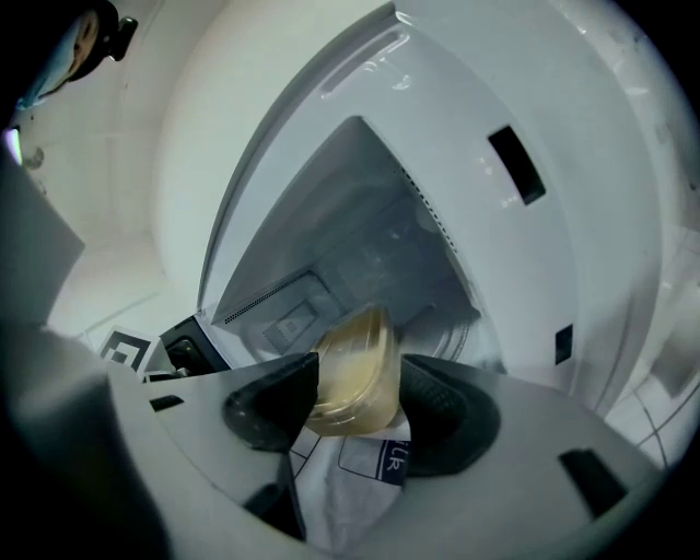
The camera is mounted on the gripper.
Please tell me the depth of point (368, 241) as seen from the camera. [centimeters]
Somewhere near 33.6 cm.

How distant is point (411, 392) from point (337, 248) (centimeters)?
About 32.8 cm, straight-line.

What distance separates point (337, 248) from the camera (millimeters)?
I'd estimate 372 mm.

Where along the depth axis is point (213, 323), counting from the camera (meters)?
It's about 0.189 m away.

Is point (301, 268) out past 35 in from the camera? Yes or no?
no

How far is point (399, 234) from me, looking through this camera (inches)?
I'd estimate 12.0 in.

